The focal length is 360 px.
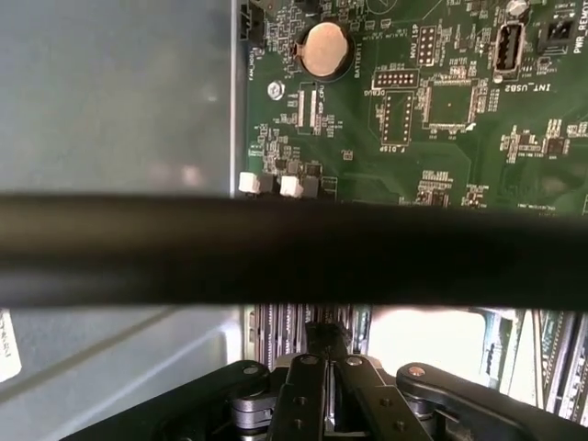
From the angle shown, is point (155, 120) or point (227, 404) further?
point (155, 120)

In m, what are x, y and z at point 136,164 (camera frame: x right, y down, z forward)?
(-0.055, -0.021, 0.126)

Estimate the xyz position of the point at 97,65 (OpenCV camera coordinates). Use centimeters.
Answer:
(-5.9, -4.8, 10.8)

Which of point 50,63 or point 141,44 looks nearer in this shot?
point 50,63

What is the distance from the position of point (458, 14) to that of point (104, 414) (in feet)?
0.61

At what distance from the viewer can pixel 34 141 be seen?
9.5 centimetres

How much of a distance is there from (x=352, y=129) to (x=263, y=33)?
0.194ft

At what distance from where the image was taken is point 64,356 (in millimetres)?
110

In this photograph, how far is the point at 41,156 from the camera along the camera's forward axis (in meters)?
0.10

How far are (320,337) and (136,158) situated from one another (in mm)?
94

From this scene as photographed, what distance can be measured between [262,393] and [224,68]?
0.429ft

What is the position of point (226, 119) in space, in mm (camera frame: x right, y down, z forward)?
(-31, -48, 164)

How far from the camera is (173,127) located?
138mm

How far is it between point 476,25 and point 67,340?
0.549ft

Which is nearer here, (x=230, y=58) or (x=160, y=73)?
(x=160, y=73)

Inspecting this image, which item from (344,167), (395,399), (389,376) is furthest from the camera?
(344,167)

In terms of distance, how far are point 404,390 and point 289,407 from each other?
0.125 feet

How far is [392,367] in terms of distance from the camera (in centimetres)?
15.1

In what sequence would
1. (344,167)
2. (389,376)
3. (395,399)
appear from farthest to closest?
(344,167) > (389,376) > (395,399)

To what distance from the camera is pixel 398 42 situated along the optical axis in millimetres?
134

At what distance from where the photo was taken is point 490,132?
126mm

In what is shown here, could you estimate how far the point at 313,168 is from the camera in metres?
0.16

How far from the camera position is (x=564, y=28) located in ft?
0.36
